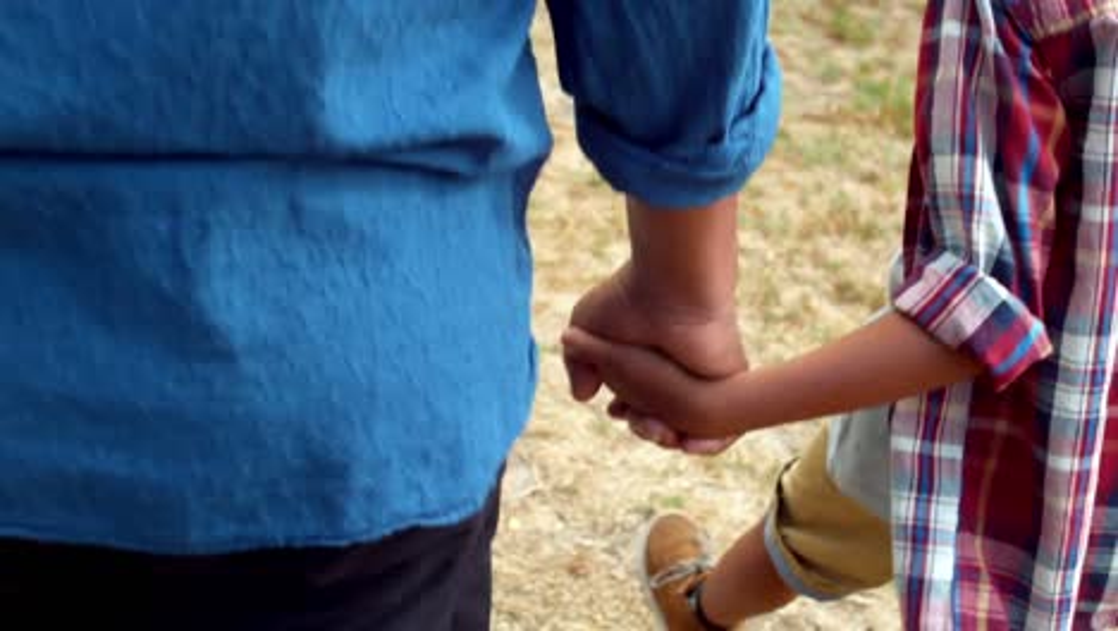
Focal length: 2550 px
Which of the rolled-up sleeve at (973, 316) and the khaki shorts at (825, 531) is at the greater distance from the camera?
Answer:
khaki shorts
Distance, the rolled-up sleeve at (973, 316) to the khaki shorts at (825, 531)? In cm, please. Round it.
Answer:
45
